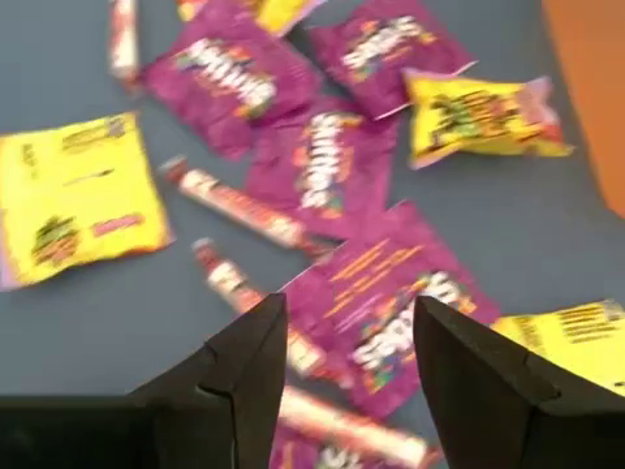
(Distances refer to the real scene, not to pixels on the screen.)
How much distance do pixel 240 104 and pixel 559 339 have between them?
19.2 cm

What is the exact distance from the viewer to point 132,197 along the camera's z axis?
206 millimetres

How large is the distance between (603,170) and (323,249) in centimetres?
15.6

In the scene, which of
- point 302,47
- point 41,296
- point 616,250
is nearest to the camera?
point 41,296

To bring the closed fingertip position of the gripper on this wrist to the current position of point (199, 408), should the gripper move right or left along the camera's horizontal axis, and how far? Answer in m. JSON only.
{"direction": "left", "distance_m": 0.023}

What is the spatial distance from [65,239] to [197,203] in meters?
0.061

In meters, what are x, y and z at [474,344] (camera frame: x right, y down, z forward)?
(0.030, 0.020, 0.077)

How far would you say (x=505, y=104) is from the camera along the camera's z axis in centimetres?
21.2

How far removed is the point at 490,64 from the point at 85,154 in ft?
0.764

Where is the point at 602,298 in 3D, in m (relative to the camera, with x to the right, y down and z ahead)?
(0.143, 0.032, 0.205)

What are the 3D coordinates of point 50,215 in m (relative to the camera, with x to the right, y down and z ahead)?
(-0.122, -0.009, 0.197)

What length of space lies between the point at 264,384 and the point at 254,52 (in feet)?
0.662

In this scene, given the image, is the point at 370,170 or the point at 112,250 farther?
the point at 370,170

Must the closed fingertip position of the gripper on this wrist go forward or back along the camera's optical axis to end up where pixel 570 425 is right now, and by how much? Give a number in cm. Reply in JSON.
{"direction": "back", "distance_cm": 5.7}

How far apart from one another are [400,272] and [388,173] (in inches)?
2.11

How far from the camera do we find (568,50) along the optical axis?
24.5 cm

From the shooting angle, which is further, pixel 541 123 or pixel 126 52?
pixel 126 52

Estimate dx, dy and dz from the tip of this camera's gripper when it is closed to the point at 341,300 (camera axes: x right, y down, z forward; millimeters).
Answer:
(2, 12, 87)

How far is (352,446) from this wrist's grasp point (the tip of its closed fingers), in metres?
0.092

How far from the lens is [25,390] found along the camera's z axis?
0.180 m

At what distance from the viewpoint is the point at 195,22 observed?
23.9 centimetres

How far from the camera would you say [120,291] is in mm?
196

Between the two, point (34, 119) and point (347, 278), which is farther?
point (34, 119)

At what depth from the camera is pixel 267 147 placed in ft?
0.733

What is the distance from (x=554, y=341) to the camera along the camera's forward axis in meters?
0.188

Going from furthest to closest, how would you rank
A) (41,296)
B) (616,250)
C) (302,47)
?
(302,47) > (616,250) > (41,296)

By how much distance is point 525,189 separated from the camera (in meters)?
0.224
